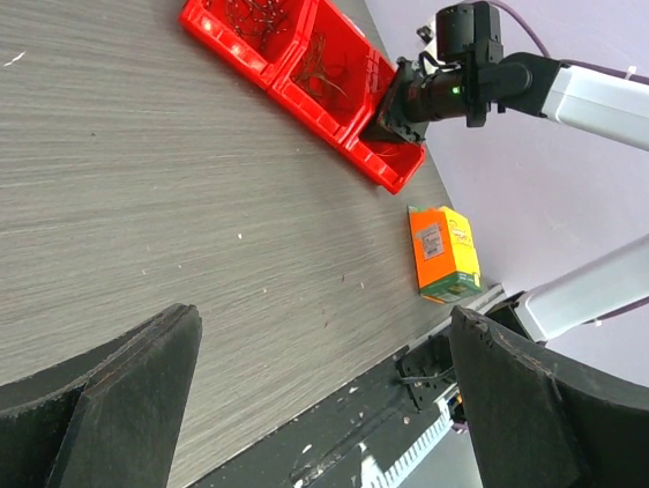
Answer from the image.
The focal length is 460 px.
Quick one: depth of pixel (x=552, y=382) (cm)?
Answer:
8
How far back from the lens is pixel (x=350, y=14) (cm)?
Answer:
85
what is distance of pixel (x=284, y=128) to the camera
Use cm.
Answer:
59
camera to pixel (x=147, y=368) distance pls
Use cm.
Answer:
10
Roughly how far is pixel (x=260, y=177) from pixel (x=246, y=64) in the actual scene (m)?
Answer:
0.13
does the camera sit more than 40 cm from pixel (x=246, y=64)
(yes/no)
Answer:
yes
